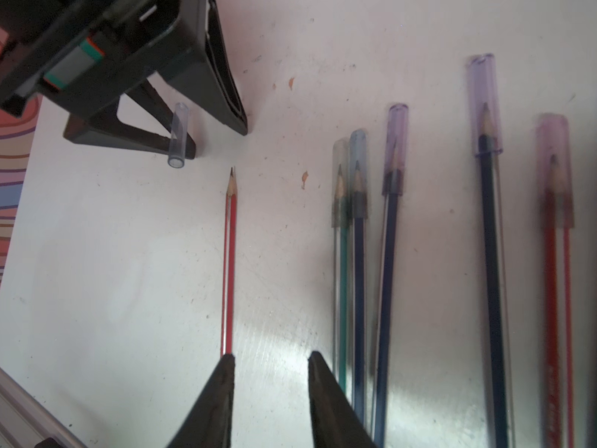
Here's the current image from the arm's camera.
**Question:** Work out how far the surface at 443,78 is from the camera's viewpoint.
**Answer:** 146 mm

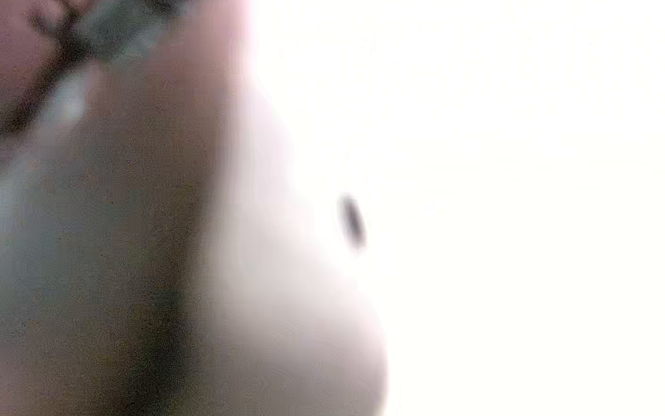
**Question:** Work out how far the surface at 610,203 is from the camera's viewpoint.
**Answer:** 97 mm

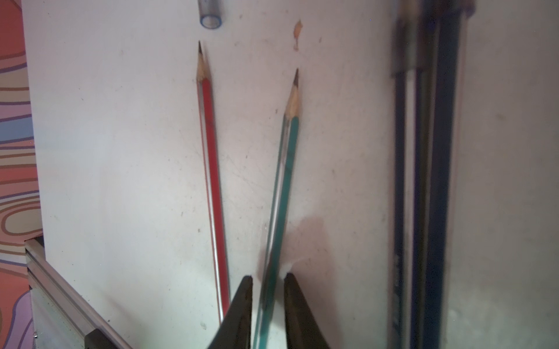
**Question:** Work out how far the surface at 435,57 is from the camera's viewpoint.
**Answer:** 62 mm

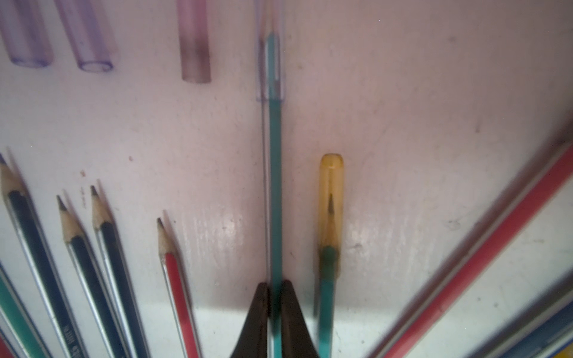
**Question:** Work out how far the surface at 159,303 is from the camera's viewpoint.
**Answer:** 104 mm

